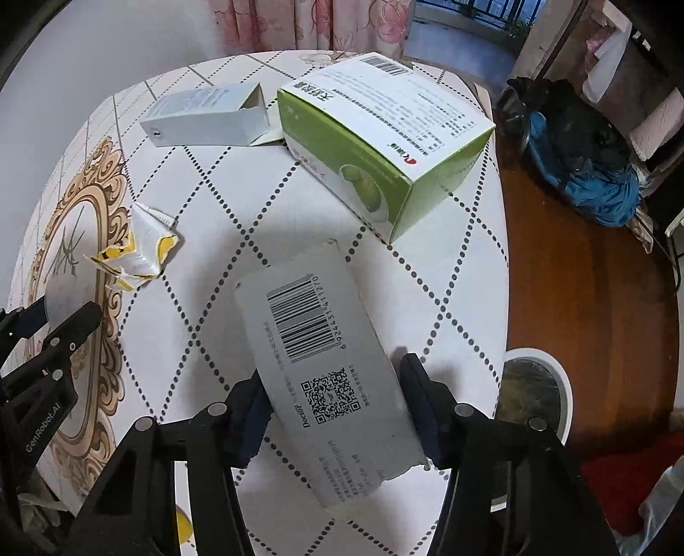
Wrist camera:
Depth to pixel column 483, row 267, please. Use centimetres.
13.7 centimetres
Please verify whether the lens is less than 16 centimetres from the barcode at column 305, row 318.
yes
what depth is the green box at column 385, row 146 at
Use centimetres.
8.7 centimetres
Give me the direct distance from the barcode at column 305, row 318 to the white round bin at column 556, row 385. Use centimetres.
42.1 centimetres
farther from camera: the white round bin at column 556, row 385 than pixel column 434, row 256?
yes
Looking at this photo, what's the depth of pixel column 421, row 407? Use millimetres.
84 millimetres
